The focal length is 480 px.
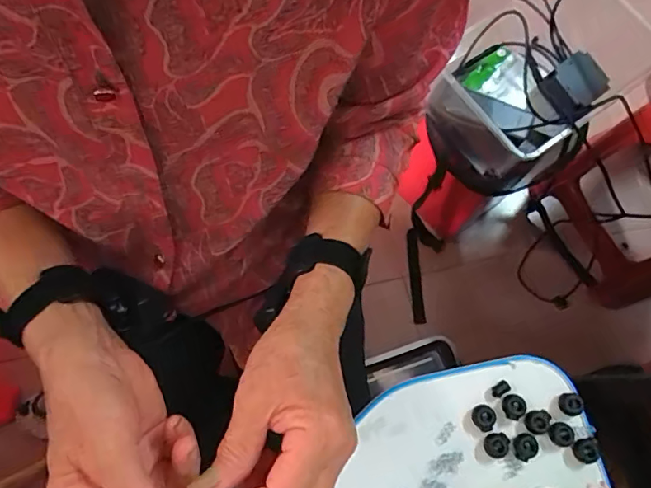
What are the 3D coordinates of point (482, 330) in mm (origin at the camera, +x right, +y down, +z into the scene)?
(351, 195, 1077)

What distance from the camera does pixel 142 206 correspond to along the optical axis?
347 millimetres

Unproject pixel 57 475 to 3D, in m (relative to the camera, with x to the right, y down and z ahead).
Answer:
(-0.149, 0.128, 0.264)

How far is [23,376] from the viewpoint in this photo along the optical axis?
0.968m

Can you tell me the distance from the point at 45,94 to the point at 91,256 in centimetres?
17.5

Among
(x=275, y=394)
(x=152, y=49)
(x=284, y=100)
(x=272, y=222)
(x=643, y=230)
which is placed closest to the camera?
(x=152, y=49)

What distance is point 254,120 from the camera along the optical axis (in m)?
0.324

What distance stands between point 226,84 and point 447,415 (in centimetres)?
29.5

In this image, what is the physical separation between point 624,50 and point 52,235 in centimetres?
83.4

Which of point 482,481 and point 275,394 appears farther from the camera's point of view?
point 482,481

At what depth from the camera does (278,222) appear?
17.50 inches

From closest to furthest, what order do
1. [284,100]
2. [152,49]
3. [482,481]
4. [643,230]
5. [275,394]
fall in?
[152,49] → [275,394] → [284,100] → [482,481] → [643,230]

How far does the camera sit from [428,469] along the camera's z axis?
0.369 meters

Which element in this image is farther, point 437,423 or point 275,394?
point 437,423

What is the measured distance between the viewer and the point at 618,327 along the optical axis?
1.087 meters

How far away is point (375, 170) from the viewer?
37.4cm

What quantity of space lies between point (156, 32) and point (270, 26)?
56mm

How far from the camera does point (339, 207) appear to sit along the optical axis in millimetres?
356

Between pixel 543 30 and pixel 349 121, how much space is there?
606 mm

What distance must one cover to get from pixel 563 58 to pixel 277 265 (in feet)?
2.030

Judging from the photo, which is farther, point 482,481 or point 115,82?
point 482,481

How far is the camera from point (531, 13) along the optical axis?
0.806 m

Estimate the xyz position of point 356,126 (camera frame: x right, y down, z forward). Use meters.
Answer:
(0.024, -0.091, 0.371)
